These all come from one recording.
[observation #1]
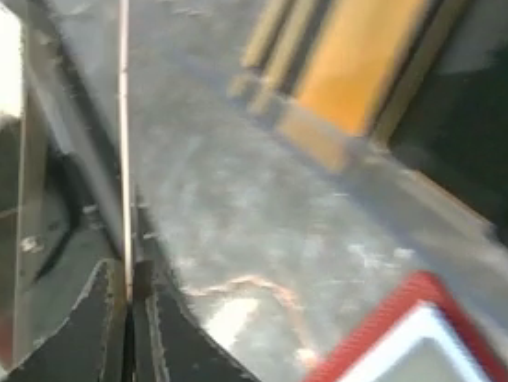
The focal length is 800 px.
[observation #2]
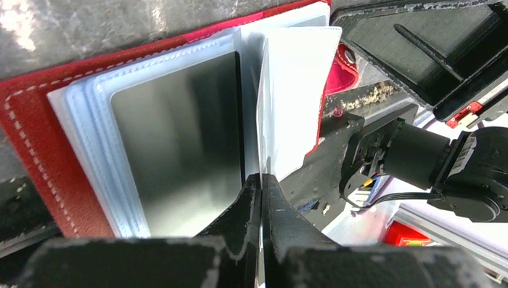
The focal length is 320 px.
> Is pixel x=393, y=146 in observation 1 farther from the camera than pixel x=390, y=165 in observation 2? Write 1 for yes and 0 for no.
0
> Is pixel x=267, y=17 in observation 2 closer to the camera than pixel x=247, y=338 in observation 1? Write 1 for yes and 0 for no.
1
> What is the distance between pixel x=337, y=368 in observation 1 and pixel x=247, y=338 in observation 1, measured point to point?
around 53 millimetres
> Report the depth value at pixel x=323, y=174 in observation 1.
around 320 millimetres
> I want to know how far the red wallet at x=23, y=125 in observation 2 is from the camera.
around 86 millimetres
